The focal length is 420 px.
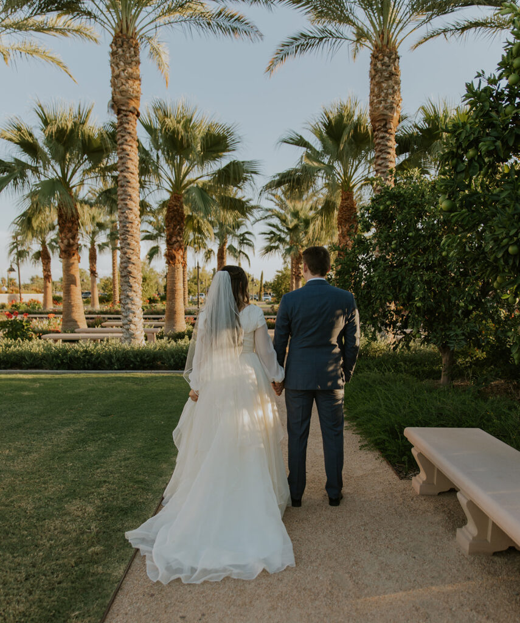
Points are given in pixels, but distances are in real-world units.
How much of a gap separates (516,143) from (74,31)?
13494mm

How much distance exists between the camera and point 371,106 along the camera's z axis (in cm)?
960

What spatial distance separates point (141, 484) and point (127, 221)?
7750mm

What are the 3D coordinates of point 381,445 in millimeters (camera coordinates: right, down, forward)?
(1280, 1418, 4430)

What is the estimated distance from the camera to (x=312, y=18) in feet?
33.3

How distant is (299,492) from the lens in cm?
327

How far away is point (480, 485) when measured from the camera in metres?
2.42

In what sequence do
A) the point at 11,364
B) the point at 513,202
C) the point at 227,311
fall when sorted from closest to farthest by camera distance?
the point at 513,202 < the point at 227,311 < the point at 11,364

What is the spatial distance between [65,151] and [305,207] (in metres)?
19.8

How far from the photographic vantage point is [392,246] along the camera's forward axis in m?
5.55

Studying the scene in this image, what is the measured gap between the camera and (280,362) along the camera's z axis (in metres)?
3.45

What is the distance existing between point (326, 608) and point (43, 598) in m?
1.50

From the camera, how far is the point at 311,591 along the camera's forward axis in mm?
2281

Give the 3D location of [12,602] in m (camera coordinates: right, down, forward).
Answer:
(-1.30, 1.53, 2.20)

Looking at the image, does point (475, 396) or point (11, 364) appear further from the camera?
point (11, 364)

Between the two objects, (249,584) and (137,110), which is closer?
(249,584)

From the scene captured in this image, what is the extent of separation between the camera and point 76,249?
49.5 feet

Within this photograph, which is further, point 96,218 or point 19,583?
point 96,218

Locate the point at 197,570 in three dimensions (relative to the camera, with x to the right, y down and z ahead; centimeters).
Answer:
(-36, 147, 238)

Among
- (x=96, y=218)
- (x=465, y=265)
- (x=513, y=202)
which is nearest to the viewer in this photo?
(x=513, y=202)

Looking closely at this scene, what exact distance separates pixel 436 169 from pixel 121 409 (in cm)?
987

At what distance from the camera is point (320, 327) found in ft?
10.4

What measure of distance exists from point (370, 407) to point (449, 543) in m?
2.36
